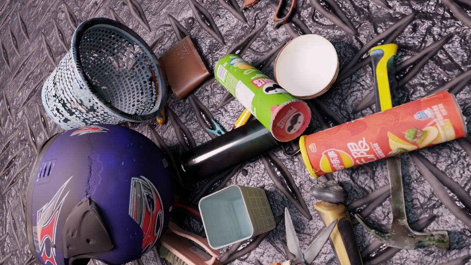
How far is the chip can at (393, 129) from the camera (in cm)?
49.9
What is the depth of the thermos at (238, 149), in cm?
64.4
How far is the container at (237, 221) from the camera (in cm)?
60.4
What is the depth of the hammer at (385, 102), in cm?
53.6
